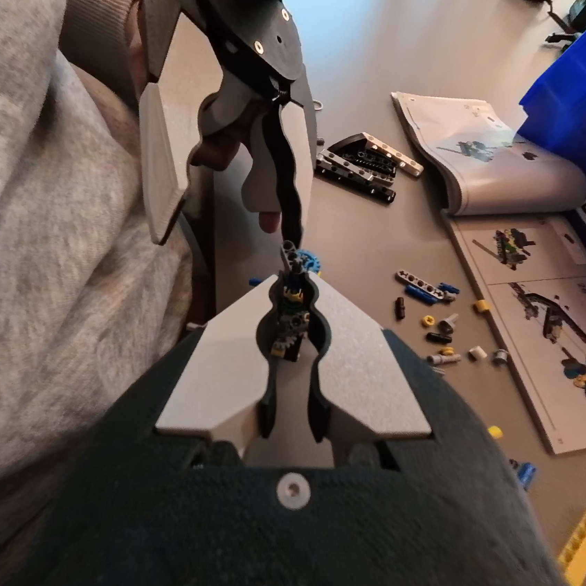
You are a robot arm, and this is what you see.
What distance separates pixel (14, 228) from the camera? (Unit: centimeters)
Around 11.5 centimeters.
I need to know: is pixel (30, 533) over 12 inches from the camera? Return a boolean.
False
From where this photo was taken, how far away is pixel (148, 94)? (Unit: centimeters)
The depth is 11.6 centimeters.
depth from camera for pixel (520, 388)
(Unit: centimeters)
The camera is 18.9 centimeters from pixel (520, 388).
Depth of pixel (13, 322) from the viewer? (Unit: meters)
About 0.109 meters from the camera.
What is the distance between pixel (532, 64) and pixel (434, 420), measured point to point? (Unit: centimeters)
58.6 centimeters
